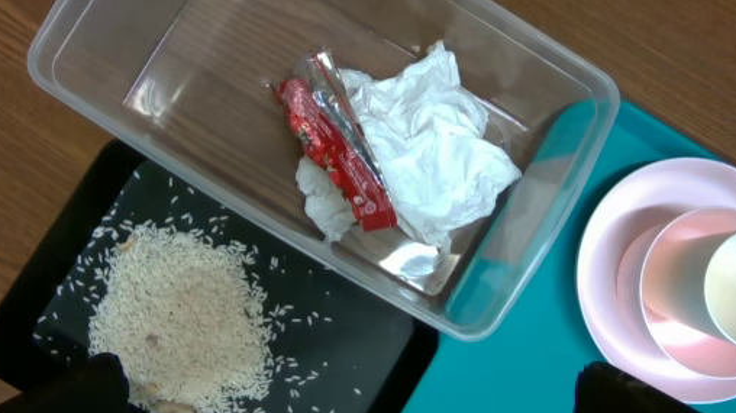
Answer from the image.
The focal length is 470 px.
Is the red wrapper more than 20 mm in width?
Answer:
yes
For this image, determine the depth of the shallow black rectangular plastic tray. Answer in millimeters. Use a full sentence.
Answer:
The shallow black rectangular plastic tray is at a depth of 362 mm.
What would the red wrapper measure tip to tip (millimeters)? Use a full sentence.
Answer:
Tip to tip, the red wrapper measures about 125 mm.
distance from camera to the red wrapper (millimeters)? Use a full sentence.
Answer:
The red wrapper appears at a camera distance of 324 mm.
